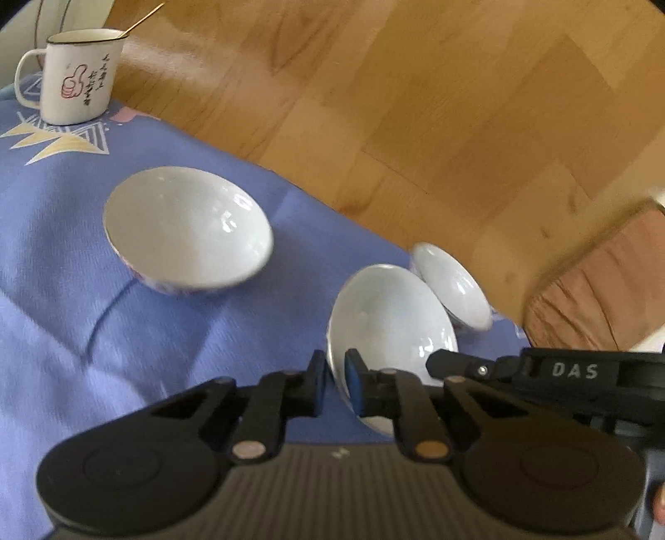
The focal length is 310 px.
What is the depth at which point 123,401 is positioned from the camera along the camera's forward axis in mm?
97

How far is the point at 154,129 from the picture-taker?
8.57 inches

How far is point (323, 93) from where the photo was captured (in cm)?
26.5

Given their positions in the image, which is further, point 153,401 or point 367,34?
point 367,34

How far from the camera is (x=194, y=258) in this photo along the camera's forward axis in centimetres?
14.8

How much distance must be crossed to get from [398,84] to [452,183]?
0.123m

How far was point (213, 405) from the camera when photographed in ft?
0.247

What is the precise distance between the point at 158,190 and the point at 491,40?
0.306 m

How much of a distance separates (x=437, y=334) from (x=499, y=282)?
0.829 ft

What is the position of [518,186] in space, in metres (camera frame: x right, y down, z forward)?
(0.203, -0.111, 0.300)

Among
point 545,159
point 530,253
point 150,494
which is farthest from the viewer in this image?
point 530,253

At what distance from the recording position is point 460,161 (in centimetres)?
29.4

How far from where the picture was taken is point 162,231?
0.142 m

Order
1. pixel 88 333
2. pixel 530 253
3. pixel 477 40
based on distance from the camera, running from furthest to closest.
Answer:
pixel 530 253, pixel 477 40, pixel 88 333

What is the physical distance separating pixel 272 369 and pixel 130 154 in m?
0.195

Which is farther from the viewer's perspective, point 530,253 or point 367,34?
point 530,253

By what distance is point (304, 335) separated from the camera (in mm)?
173

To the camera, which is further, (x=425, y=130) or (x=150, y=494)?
(x=425, y=130)

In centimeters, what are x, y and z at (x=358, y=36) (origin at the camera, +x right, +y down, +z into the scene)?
(1.7, -23.2, 22.1)

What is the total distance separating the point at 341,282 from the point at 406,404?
0.474 ft

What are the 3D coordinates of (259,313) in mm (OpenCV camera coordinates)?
(-44, 16, 167)

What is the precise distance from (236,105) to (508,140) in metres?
0.286

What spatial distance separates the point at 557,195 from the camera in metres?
0.293
